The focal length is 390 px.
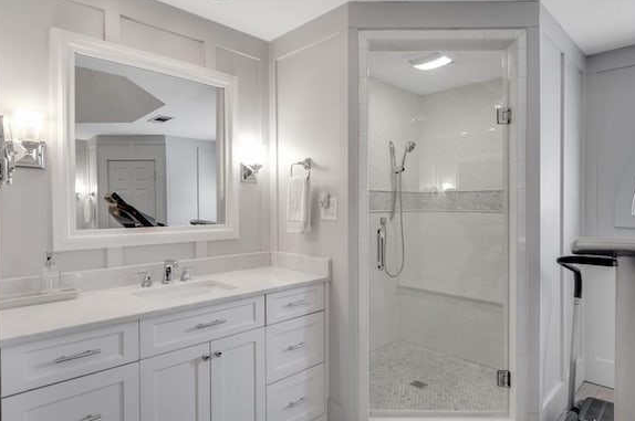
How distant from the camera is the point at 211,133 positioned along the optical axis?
2.47m

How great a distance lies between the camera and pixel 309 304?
228 centimetres

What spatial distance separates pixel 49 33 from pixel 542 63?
2.64m

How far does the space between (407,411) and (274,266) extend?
124cm

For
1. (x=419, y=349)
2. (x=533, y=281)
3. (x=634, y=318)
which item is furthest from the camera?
(x=419, y=349)

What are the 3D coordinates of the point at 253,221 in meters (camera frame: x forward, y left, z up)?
(2.72, 0.45, -0.08)

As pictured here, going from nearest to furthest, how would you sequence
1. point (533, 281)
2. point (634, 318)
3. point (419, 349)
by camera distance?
point (634, 318)
point (533, 281)
point (419, 349)

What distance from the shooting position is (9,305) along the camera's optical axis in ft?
5.32

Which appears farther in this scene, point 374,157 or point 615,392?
point 374,157

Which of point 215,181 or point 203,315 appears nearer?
point 203,315

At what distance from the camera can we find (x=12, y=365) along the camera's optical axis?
4.20 ft

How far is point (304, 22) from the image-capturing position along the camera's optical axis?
2.47 meters

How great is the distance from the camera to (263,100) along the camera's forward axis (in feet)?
9.03

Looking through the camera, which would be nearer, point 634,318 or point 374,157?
point 634,318

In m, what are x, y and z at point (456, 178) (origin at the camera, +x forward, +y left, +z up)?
(2.50, -0.90, 0.21)

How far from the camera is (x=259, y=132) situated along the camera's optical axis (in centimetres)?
273

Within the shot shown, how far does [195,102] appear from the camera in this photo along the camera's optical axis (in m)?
2.40

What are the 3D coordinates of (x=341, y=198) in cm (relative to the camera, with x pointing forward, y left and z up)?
(232, -14, 7)

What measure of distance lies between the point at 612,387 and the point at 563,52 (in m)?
2.44

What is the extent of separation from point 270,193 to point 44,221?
1.38 m

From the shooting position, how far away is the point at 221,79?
8.16 feet

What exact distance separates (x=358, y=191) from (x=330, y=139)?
383mm

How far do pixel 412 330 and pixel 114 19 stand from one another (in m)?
2.60
